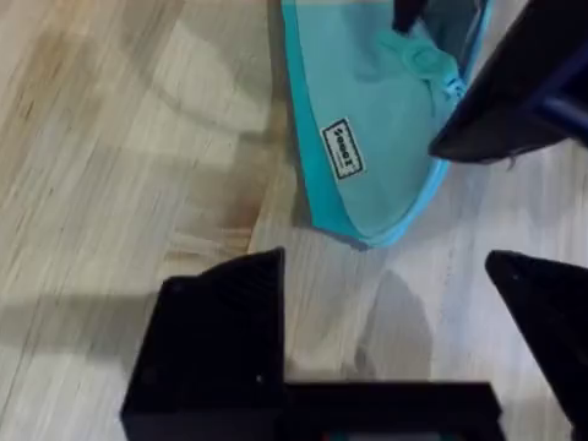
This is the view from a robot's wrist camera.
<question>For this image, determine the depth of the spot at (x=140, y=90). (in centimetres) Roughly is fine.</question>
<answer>28</answer>
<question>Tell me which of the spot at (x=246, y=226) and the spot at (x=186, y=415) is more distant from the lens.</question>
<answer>spot at (x=246, y=226)</answer>
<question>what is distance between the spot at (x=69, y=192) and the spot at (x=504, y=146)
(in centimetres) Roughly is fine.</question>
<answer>22</answer>
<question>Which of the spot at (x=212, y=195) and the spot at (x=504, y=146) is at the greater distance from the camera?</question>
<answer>spot at (x=212, y=195)</answer>
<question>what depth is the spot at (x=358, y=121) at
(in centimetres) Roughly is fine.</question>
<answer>25</answer>
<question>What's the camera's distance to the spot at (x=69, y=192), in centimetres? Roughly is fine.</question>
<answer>25</answer>
